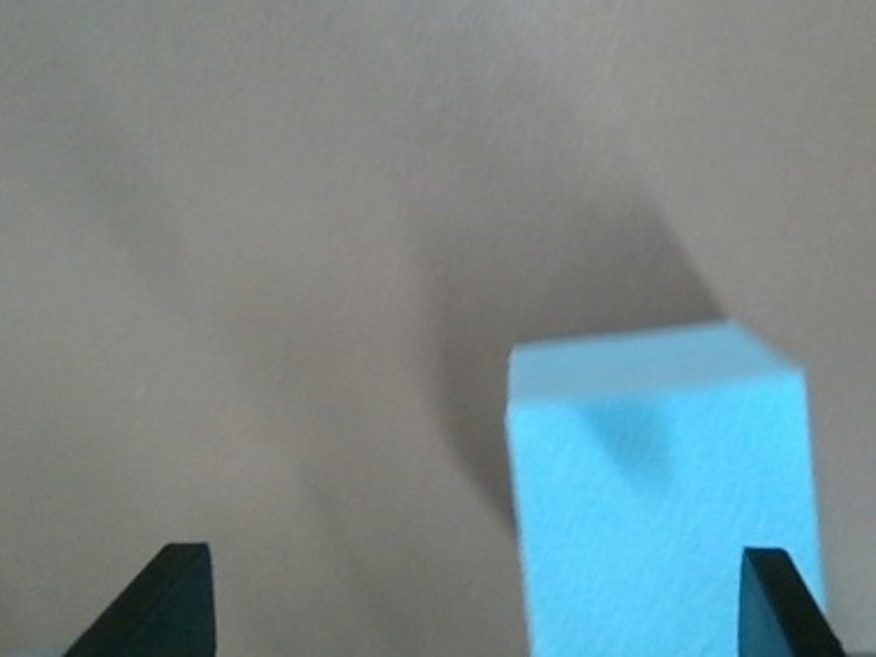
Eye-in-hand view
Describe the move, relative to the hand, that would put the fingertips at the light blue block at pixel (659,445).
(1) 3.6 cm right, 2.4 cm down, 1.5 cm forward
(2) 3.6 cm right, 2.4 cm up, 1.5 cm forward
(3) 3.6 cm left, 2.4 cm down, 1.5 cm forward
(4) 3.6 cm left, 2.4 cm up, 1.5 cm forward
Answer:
2
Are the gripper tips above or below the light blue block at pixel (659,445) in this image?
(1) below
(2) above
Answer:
1
